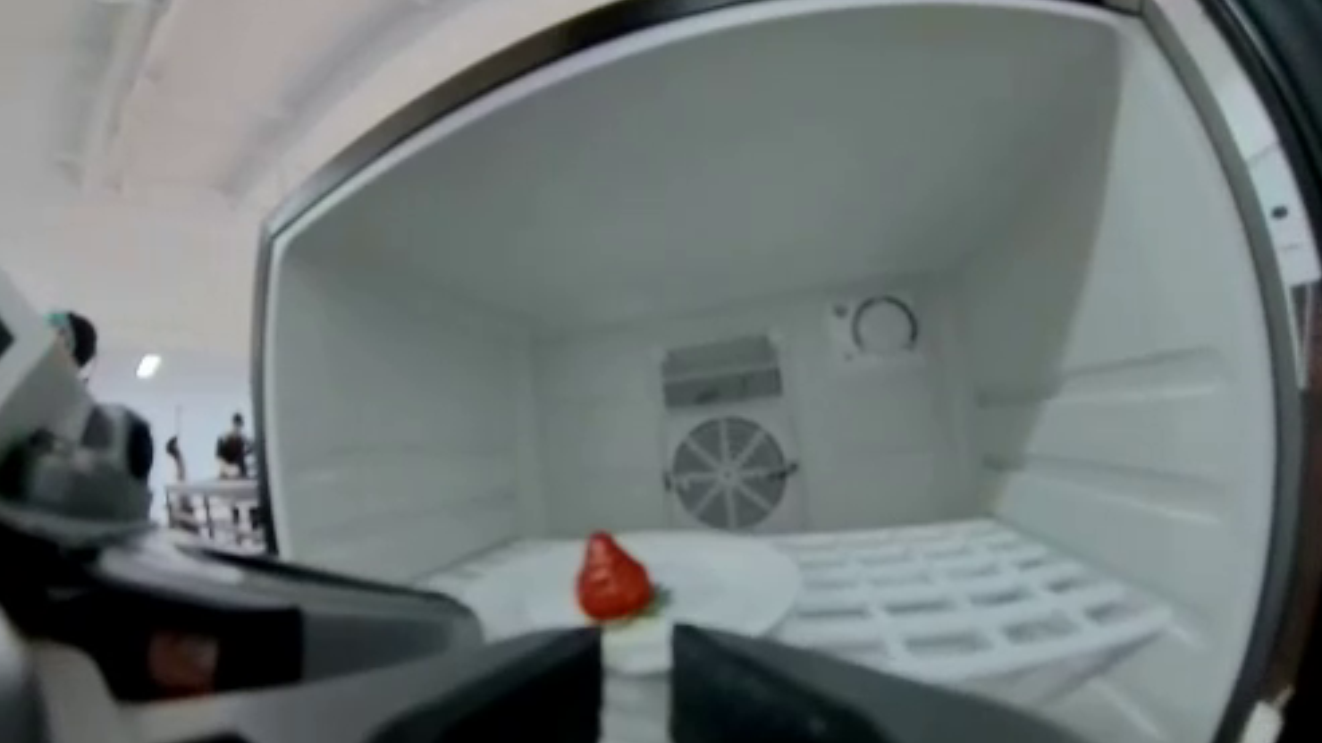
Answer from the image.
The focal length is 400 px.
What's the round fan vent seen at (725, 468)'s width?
3.2 in

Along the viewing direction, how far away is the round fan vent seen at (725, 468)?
11.0 in

